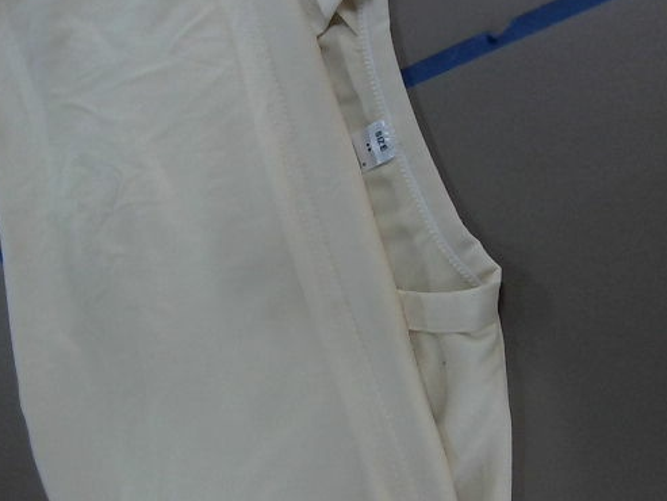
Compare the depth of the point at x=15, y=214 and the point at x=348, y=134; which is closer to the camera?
point at x=348, y=134
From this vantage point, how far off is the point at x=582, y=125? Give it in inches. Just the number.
10.2
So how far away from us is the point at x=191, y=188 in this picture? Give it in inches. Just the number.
13.8
